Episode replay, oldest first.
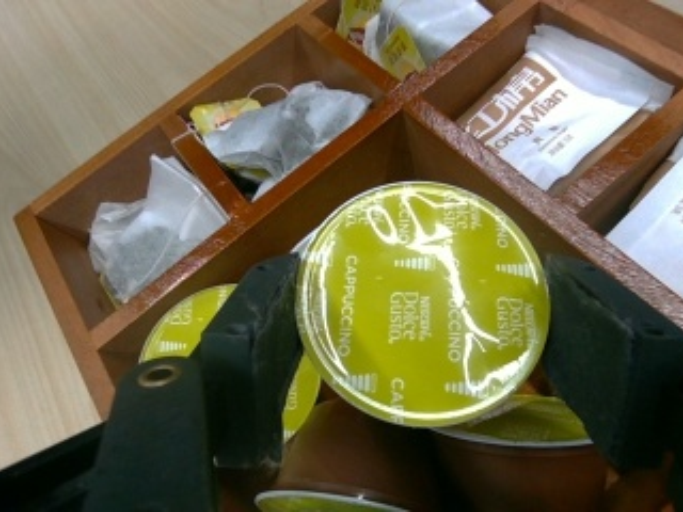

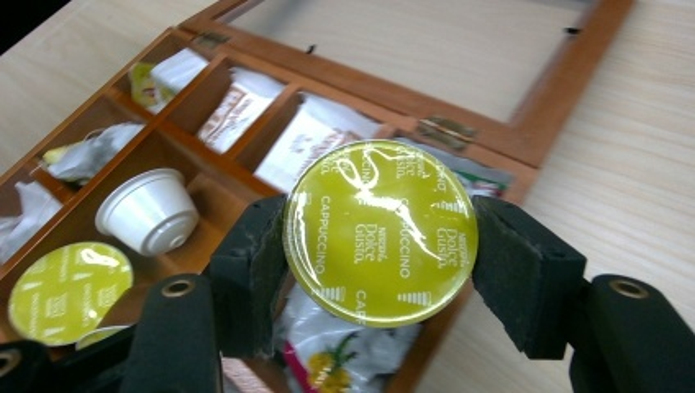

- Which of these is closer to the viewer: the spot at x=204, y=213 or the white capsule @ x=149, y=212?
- The white capsule @ x=149, y=212.
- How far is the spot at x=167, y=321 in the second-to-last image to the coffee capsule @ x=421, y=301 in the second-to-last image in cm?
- ~9.3 centimeters
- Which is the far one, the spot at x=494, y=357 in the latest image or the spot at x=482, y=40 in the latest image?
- The farther one is the spot at x=482, y=40 in the latest image.
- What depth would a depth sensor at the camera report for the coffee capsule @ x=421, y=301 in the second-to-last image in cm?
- Roughly 8.1 centimeters from the viewpoint.
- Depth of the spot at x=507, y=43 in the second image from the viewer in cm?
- 24.6 centimeters or so.
